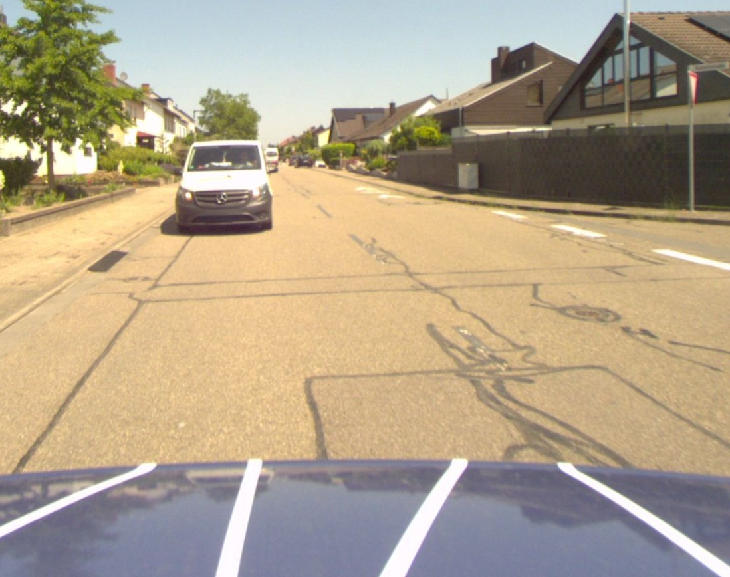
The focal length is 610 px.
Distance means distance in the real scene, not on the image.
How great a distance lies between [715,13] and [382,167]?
21086mm

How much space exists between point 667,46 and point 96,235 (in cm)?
1999

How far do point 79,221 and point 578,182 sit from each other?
12.7 meters

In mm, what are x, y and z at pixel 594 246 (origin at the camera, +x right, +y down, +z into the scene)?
(3556, -757, 10633)

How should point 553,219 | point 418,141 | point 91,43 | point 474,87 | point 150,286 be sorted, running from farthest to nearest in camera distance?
point 474,87 > point 418,141 > point 91,43 > point 553,219 > point 150,286

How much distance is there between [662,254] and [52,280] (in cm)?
881

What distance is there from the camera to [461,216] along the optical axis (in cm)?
1503

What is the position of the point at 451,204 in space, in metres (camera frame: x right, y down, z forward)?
(2.39, -2.52, 18.38)

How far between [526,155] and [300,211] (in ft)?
22.0

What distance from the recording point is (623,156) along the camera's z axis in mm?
15662

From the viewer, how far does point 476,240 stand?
36.8 feet

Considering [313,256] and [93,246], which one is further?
[93,246]

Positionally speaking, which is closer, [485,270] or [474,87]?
[485,270]

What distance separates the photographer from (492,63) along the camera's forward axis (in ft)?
143

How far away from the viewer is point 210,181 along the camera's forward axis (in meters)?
11.3

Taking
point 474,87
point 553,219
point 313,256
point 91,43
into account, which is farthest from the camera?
point 474,87

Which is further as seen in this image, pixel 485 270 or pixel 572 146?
pixel 572 146

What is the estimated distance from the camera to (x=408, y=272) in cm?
846

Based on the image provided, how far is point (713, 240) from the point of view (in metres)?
11.6

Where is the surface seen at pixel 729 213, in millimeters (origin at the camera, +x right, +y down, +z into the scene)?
(7581, -1758, 14513)

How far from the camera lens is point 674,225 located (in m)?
13.7

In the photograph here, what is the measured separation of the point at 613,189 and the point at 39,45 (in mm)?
15424

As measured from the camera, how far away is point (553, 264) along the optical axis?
30.0 feet
